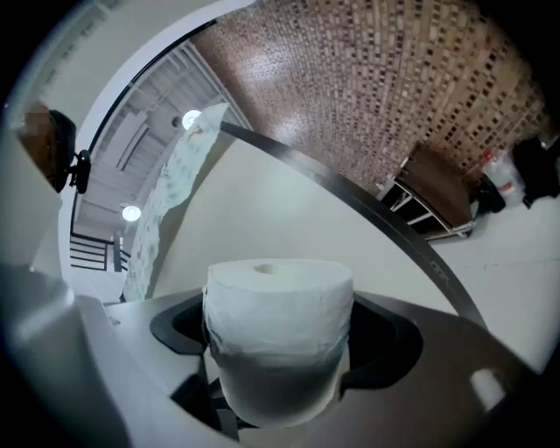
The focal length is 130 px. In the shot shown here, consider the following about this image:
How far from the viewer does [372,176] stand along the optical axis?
6.253 ft

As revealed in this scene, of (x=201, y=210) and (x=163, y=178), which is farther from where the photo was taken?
(x=163, y=178)

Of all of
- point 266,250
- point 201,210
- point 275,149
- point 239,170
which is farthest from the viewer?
point 201,210

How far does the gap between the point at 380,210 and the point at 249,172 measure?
0.727 ft

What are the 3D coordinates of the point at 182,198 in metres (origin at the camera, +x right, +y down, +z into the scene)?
(-0.260, -0.067, 0.296)

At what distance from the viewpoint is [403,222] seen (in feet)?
0.437

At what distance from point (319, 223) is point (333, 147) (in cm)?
250.2

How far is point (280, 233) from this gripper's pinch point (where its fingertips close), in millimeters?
93

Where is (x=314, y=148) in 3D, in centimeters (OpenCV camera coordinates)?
(68.8, -156.4, 247.0)

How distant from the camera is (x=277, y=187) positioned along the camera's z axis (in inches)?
8.09

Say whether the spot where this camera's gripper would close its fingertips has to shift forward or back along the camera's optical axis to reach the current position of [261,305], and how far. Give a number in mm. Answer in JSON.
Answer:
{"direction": "back", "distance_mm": 64}

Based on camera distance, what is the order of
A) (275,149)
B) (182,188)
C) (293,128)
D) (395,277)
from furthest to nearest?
(293,128) > (182,188) > (275,149) > (395,277)

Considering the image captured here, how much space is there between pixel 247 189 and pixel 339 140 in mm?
2320

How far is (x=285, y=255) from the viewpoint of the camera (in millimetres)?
182

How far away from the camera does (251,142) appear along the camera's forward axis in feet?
0.829

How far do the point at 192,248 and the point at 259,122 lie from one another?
384.8 centimetres

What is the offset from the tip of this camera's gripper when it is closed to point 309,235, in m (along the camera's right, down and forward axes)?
(0.044, -0.037, 0.067)

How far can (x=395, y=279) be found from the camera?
12.2 centimetres

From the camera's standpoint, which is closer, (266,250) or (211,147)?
(266,250)

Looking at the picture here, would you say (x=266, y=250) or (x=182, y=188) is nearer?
(x=266, y=250)

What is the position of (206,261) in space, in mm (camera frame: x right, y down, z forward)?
(-151, 76, 241)

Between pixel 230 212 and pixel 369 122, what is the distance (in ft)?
6.466

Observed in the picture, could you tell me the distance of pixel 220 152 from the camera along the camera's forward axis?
291mm

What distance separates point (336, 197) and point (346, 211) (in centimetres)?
2.3

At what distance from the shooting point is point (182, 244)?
287 mm

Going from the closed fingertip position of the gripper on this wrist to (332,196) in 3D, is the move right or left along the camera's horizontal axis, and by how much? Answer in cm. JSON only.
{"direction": "right", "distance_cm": 7.7}

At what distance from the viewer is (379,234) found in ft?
0.456
